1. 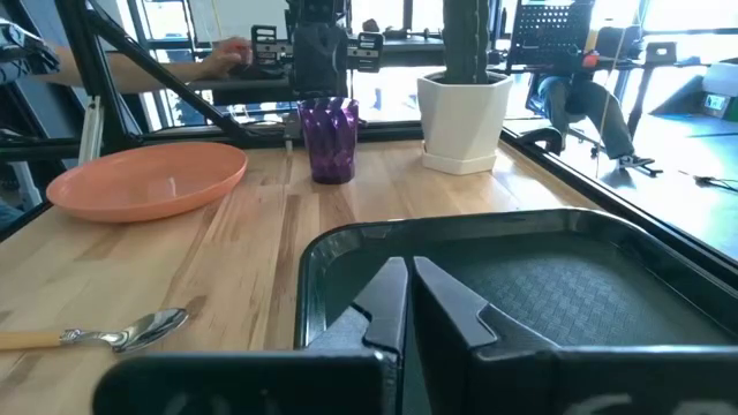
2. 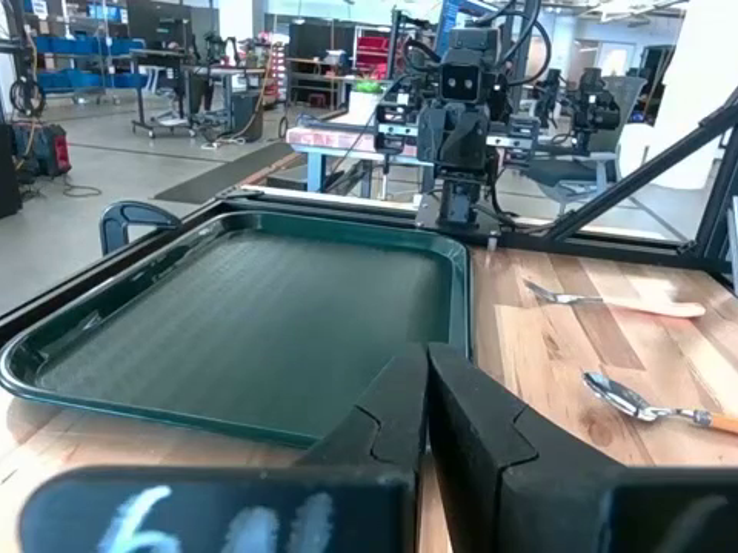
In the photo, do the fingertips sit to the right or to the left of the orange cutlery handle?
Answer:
left
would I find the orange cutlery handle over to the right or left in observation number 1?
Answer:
left
